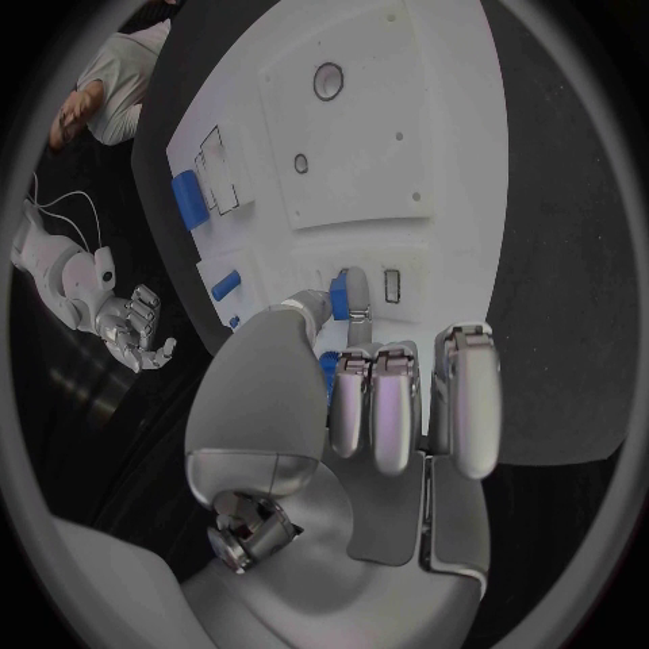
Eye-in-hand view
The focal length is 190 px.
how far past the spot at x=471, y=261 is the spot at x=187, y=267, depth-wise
Around 20.4 cm deeper.

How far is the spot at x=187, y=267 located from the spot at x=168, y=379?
About 114.8 cm apart.

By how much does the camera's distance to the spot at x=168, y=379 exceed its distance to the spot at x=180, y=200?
Just about 82.2 cm.

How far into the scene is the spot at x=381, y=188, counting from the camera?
It's about 10.0 cm away.

